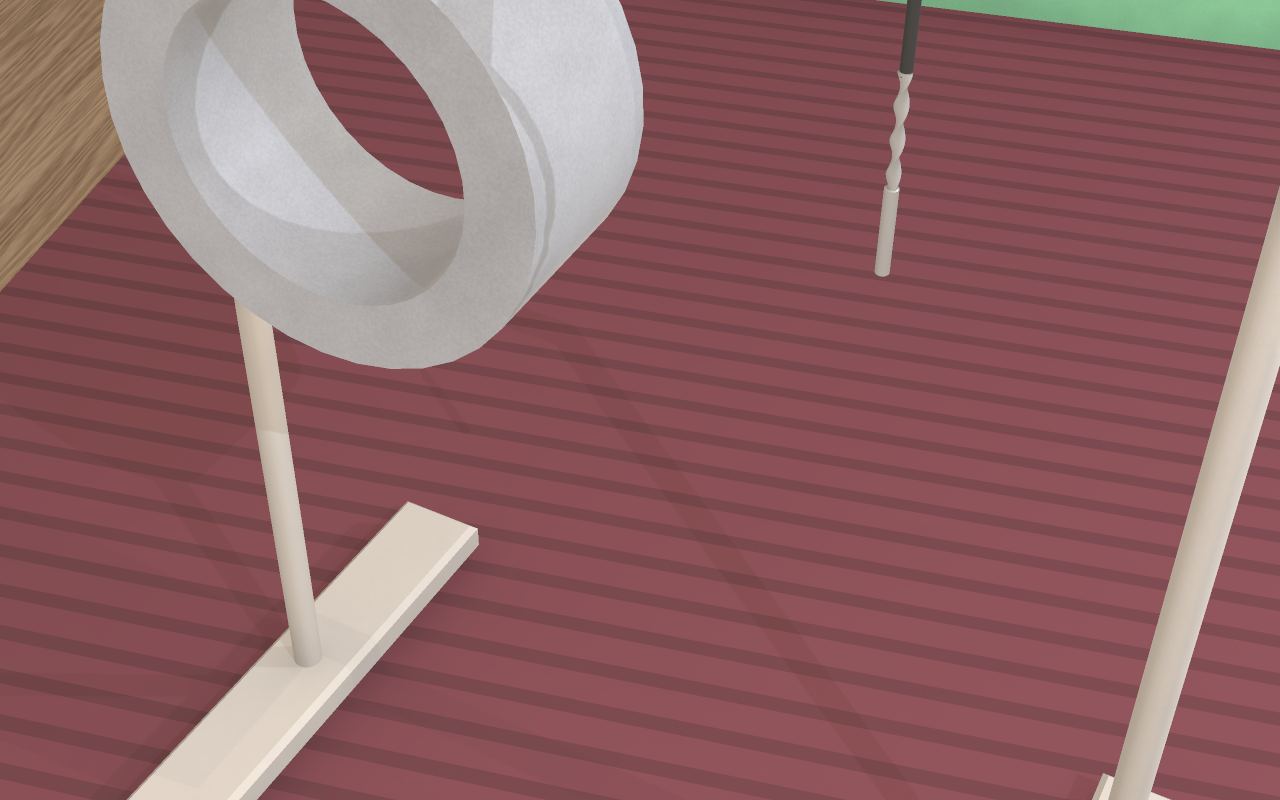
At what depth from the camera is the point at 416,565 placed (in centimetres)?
61.8

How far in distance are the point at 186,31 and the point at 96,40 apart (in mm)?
2179

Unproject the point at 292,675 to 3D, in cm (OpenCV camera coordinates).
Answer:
(-11.3, 8.9, 57.9)

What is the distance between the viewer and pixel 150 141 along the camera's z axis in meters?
0.40

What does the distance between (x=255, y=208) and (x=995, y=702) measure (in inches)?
12.22

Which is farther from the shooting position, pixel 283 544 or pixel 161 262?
pixel 161 262

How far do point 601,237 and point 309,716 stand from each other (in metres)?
0.30

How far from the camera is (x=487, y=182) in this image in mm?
358

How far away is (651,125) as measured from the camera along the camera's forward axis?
0.88m

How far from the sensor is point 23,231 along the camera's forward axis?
6.785 feet

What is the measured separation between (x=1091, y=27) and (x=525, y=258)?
672 mm

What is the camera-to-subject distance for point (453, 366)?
72.7cm

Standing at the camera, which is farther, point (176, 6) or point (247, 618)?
point (247, 618)

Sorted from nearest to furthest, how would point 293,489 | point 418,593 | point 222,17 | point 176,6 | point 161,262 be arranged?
point 176,6 < point 222,17 < point 293,489 < point 418,593 < point 161,262

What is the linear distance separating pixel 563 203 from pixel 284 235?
0.08 meters

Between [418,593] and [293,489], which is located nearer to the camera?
[293,489]

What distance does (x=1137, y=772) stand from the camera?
42.5 centimetres

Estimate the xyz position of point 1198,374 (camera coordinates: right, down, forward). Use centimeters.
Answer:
(22.8, -1.0, 72.8)

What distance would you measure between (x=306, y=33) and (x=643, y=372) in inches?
13.24

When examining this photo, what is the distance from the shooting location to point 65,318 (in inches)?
29.52

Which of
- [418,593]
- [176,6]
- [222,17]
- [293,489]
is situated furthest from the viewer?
[418,593]

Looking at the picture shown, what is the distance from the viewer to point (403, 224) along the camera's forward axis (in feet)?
1.39

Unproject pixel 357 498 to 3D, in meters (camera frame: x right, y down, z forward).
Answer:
(-0.105, 0.037, 0.666)
